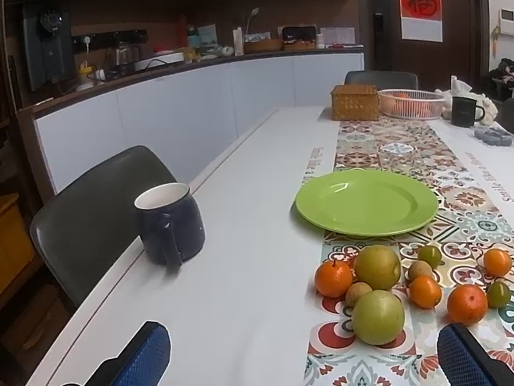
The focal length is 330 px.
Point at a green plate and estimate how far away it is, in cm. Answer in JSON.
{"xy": [367, 203], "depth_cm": 51.4}
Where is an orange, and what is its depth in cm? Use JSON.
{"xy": [467, 301], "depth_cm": 27.7}
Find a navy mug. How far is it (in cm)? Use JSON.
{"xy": [170, 227], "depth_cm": 36.5}
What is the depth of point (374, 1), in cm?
199.2
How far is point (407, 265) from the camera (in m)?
0.38
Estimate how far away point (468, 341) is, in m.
0.09
